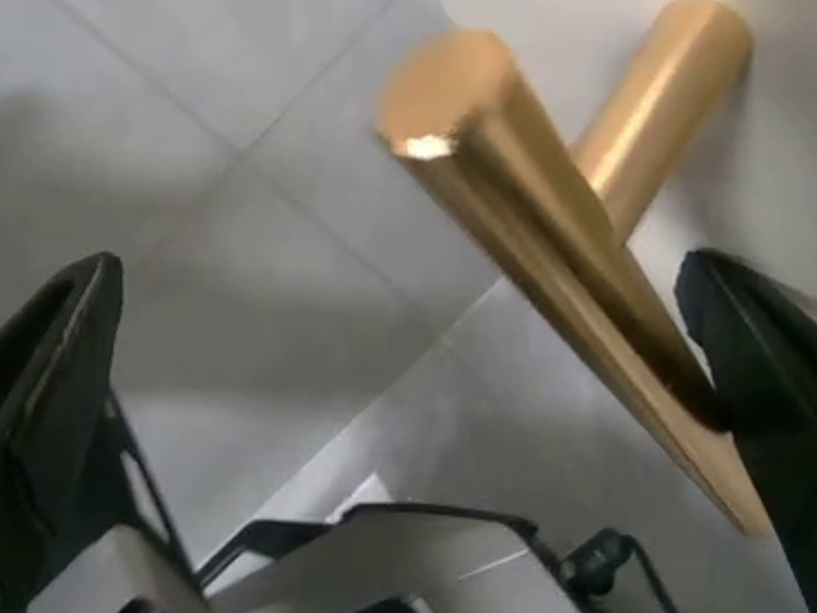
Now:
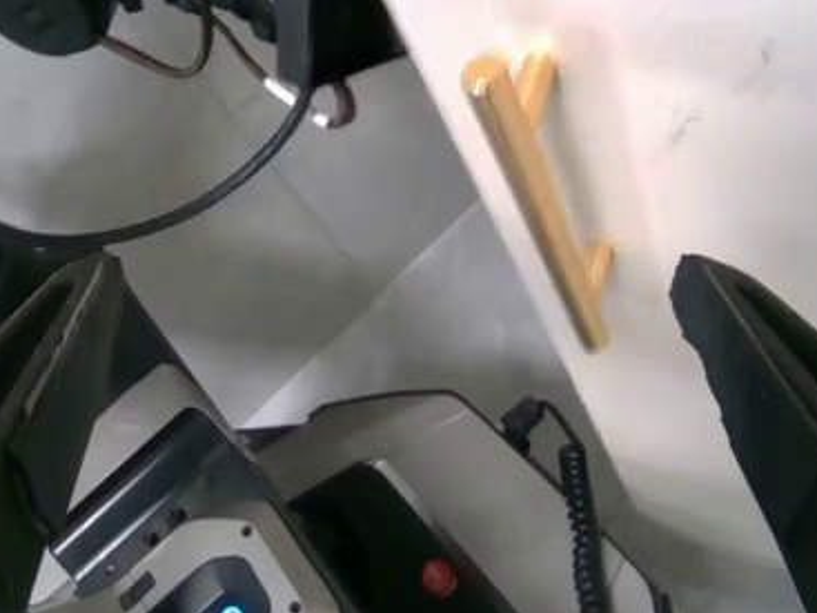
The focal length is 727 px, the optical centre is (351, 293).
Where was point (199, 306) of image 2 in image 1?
[230, 361]
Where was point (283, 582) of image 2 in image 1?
out of view
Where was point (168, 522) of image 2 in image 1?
out of view
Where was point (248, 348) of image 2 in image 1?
[293, 397]
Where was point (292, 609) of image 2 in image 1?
out of view
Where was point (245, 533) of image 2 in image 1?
out of view
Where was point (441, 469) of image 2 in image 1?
out of view
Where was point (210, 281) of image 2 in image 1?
[239, 335]
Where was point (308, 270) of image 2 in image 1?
[357, 312]
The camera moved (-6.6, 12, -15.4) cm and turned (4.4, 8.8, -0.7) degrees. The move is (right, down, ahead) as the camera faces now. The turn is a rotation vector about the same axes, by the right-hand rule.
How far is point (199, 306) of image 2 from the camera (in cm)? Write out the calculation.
Match in image 1: (230, 361)
Lens distortion: small
Corrected for the turn = (230, 361) rotated by (-4.4, -8.8, 0.7) degrees = (108, 419)
Disparity in y = 419 - 306 = 113 px
Pixels from centre = 419 - 293 = 126 px
Depth = (focal length * move down - pixels from centre * move ahead) / disparity = (727 * 12 - 126 * (-15.4)) / 113 = (8724 - (-1940.4)) / 113 = 10664.4 / 113 = 94.4 cm
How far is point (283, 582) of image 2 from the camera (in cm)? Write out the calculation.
Match in image 1: out of view, so can't triangulate
Depth ≈ 43.6 cm
